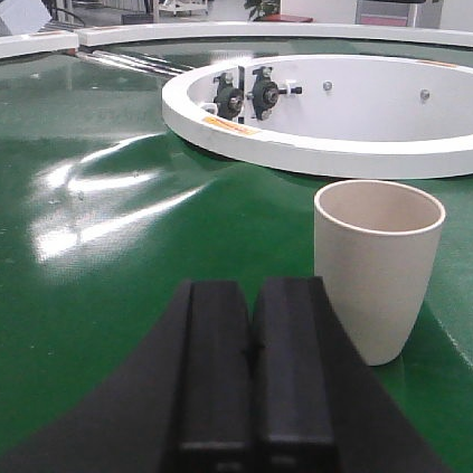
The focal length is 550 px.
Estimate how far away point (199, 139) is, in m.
0.690
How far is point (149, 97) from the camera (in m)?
0.941
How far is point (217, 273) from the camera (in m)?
0.441
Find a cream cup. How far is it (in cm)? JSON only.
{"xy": [377, 267], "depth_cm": 30.9}
